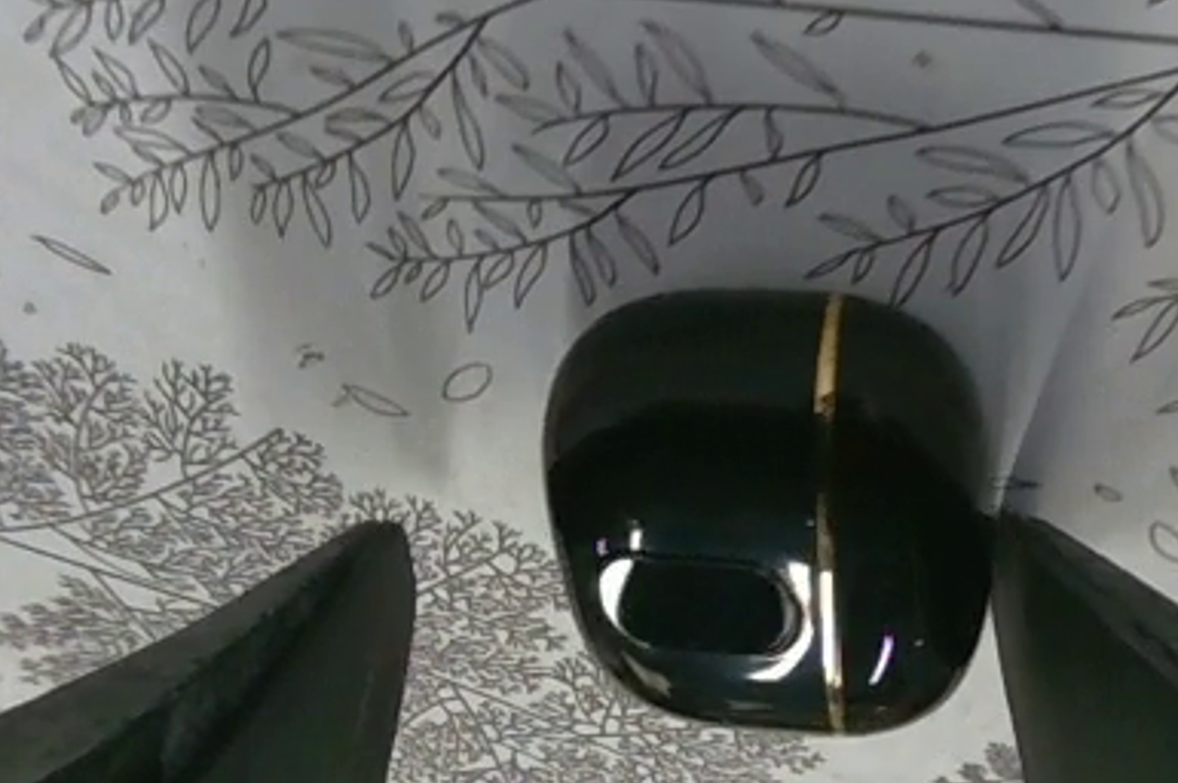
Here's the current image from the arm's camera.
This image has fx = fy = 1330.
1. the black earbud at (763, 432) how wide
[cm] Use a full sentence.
From the image, the width of the black earbud at (763, 432) is estimated at 4.3 centimeters.
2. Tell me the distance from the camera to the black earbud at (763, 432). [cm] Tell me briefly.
The depth of the black earbud at (763, 432) is 12.5 centimeters.
